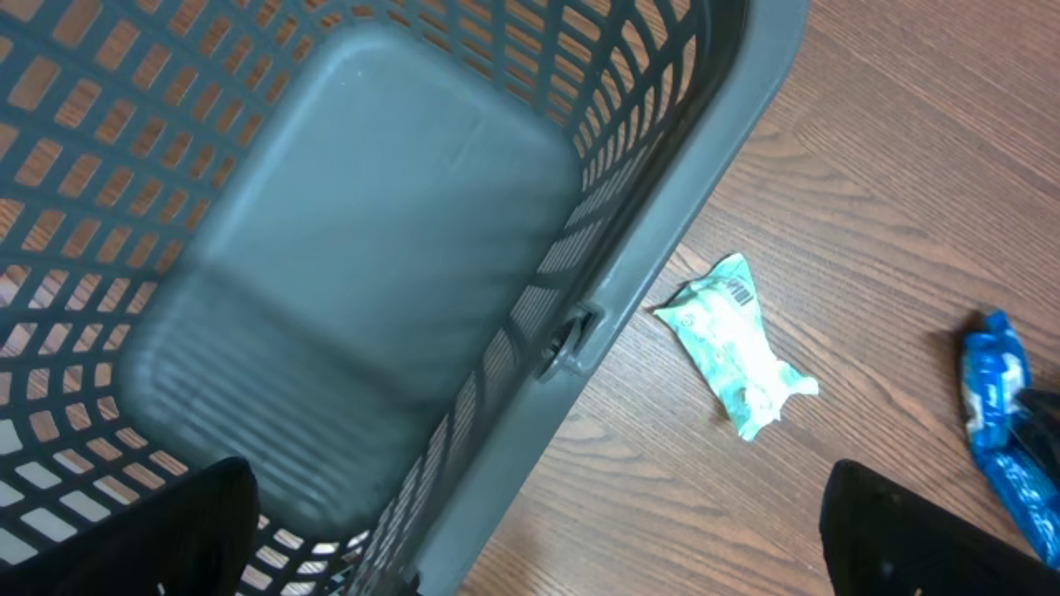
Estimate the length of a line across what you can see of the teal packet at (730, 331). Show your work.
Real span ≈ 12.2 cm
Endpoints: (695, 280), (781, 404)
Span in the image = √((781 - 695)² + (404 - 280)²) = 151 px
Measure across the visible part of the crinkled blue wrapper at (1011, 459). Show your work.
Real span ≈ 17.1 cm
Endpoints: (982, 332), (1032, 546)
Span in the image = √((1032 - 982)² + (546 - 332)²) = 220 px
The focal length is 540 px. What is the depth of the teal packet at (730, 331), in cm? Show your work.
Distance from the camera = focal length × real span / span in the image = 540 × 12.2 / 151 = 43.6 cm
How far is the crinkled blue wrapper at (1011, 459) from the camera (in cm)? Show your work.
Distance from the camera = focal length × real span / span in the image = 540 × 17.1 / 220 = 42.0 cm
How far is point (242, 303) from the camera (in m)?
0.416
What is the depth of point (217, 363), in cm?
41.5
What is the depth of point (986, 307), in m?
0.438
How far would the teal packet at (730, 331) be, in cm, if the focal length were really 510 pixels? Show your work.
Distance from the camera = focal length × real span / span in the image = 510 × 12.2 / 151 = 41.2 cm
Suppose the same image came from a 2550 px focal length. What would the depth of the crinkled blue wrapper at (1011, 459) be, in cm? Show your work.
Distance from the camera = focal length × real span / span in the image = 2550 × 17.1 / 220 = 198.2 cm
